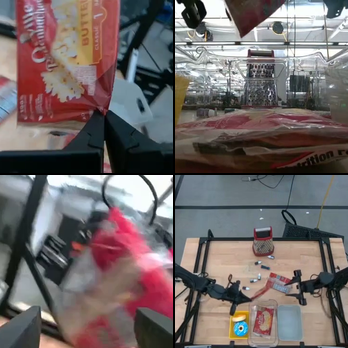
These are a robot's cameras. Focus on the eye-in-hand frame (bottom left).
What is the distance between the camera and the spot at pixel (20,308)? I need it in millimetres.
Looks like 747 millimetres.
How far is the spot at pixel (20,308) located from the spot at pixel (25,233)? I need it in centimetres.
About 27.3 centimetres apart.
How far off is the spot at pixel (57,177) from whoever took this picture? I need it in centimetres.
Close to 481.7 centimetres.
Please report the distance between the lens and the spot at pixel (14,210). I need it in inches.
Its depth is about 197.1 inches.
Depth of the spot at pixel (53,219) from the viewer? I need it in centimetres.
Roughly 497.0 centimetres from the viewpoint.
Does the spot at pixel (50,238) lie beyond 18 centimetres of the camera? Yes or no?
Yes.
